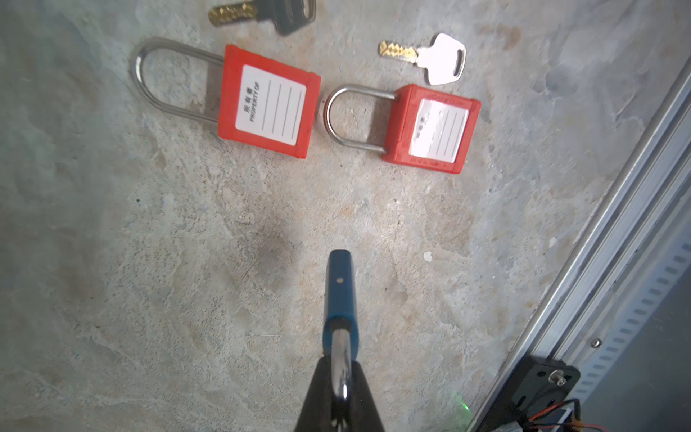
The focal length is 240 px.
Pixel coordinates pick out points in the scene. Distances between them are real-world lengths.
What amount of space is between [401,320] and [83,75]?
0.245 m

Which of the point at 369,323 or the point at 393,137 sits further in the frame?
the point at 369,323

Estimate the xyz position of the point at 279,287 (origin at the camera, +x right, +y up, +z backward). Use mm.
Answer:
(-39, -39, -174)

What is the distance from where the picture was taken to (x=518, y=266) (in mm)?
204

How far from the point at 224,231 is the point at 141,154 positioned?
59mm

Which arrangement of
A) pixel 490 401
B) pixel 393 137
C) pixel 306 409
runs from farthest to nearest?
1. pixel 490 401
2. pixel 393 137
3. pixel 306 409

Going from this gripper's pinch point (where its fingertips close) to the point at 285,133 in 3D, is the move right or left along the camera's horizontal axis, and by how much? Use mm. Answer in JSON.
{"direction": "left", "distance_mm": 24}

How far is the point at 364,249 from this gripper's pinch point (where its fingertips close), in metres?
0.092

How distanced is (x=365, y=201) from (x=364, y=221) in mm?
13

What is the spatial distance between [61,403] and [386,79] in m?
0.310

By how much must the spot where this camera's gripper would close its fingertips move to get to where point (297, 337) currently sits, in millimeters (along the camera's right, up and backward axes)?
(-28, -28, -96)

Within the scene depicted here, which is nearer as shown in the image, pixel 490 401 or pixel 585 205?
pixel 585 205

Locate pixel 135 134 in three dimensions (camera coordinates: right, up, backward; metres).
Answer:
(-0.107, 0.049, -0.131)

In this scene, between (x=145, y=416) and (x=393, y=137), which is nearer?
(x=393, y=137)

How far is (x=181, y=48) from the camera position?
0.399 ft

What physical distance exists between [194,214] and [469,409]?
315mm

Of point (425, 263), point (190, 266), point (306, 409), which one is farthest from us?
point (425, 263)

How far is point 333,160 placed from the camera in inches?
5.98

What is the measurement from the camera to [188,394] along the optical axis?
192 millimetres

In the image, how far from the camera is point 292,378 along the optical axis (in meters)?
0.203

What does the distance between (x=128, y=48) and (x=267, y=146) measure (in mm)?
80

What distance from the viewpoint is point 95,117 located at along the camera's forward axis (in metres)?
0.126

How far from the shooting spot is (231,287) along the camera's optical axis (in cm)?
16.8

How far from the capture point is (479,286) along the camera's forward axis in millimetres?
203

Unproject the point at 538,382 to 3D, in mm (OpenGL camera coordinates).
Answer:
(204, -141, -238)

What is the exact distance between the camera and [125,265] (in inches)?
6.01

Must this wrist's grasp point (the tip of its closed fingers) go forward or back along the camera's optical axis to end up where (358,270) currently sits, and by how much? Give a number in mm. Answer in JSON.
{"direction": "forward", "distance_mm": 86}
